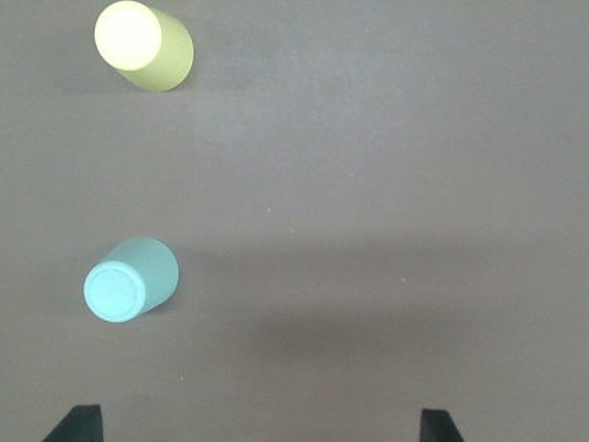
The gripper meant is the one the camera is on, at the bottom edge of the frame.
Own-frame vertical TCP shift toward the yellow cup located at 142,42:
Up.
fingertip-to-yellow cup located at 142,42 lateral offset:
120 mm left.
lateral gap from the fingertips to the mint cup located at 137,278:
133 mm left.
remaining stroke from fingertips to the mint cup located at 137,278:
313 mm.
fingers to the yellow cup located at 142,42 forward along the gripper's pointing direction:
307 mm.
